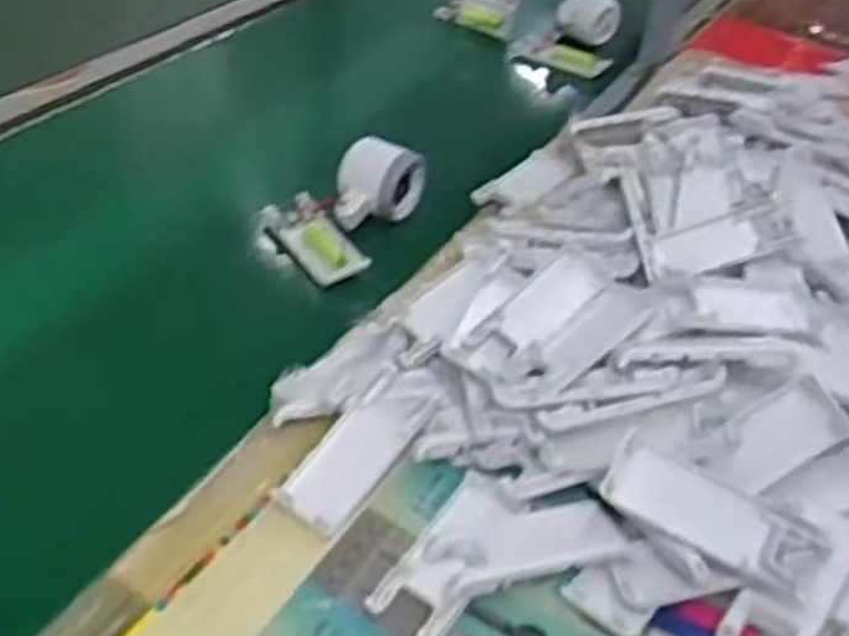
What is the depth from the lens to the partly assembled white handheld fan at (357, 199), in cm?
77.6
